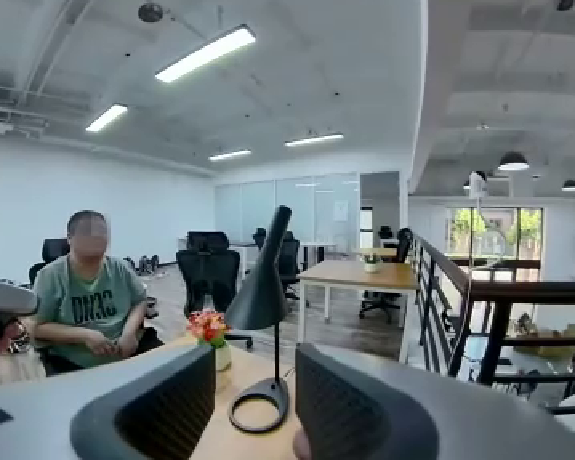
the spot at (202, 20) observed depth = 2211 millimetres
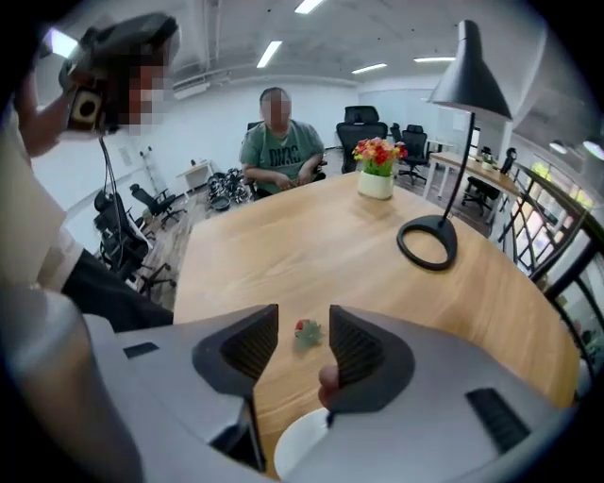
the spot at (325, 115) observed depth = 4100 millimetres
